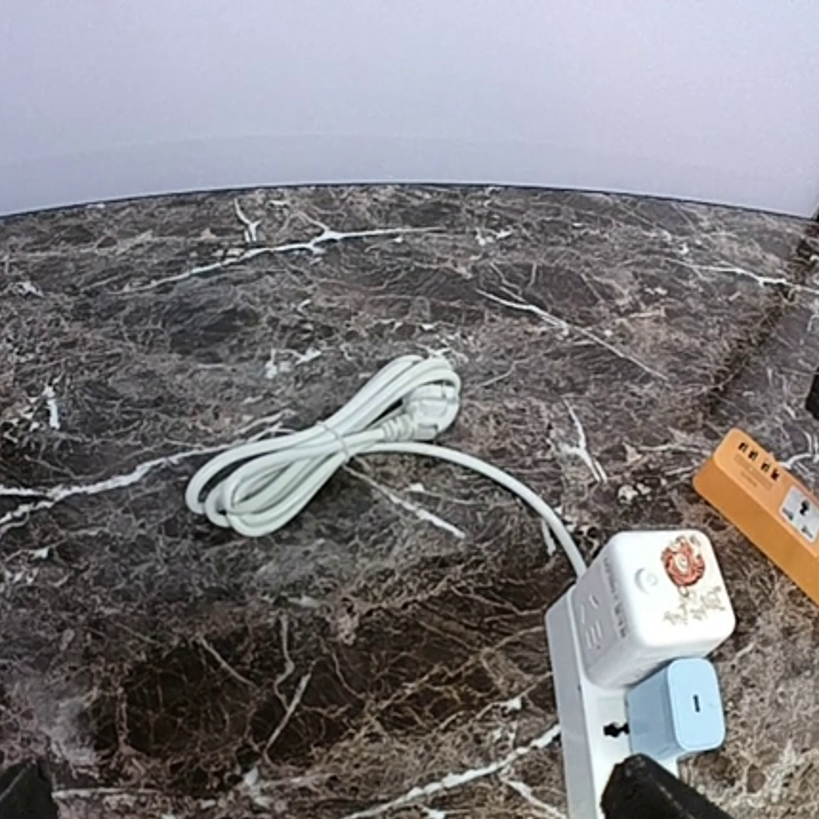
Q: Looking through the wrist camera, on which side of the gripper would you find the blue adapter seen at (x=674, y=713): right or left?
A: Right
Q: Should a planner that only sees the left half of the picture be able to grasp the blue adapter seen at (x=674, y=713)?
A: No
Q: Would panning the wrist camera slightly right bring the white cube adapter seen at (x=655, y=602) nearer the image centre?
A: Yes
